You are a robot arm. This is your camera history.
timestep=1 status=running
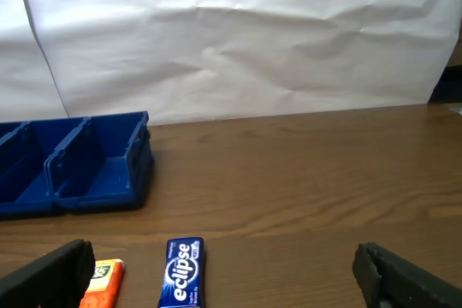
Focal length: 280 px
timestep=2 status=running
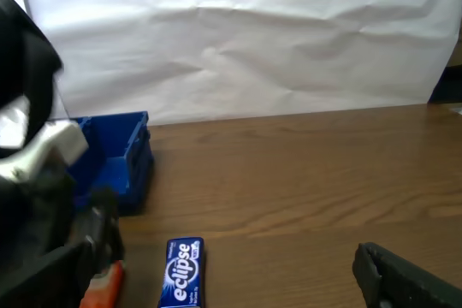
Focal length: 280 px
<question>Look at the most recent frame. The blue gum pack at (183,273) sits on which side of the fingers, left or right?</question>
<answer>Left.</answer>
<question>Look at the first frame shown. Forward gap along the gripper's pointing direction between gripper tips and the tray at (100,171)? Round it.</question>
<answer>Approx. 31 cm.</answer>
